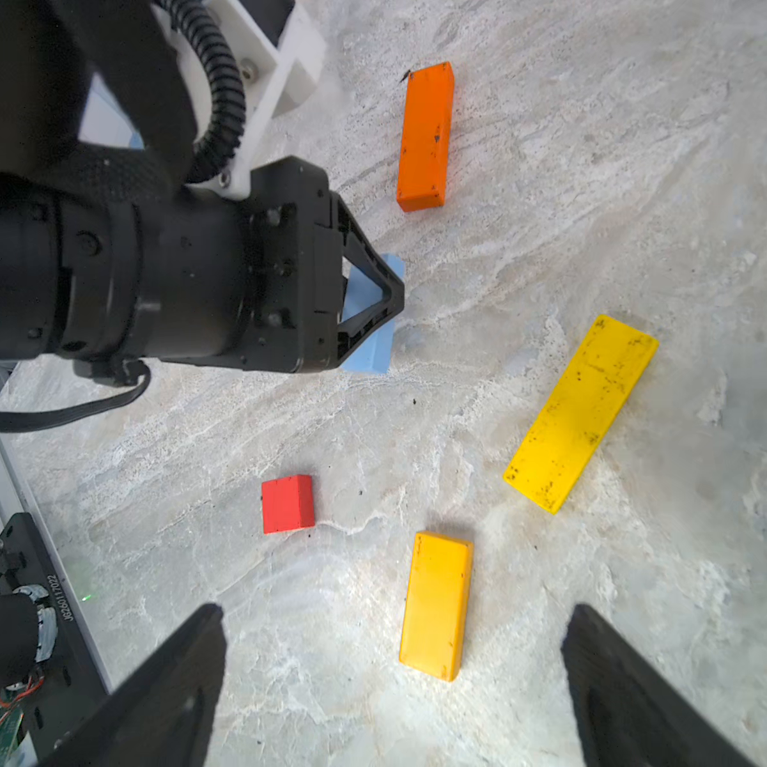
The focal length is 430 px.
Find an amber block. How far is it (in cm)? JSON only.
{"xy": [435, 606], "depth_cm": 21.4}
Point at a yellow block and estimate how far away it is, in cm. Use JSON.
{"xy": [581, 411], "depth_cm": 20.4}
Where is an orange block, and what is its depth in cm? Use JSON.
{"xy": [426, 135], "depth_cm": 27.3}
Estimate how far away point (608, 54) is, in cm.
25.0
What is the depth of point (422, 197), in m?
0.27
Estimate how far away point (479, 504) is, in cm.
23.0
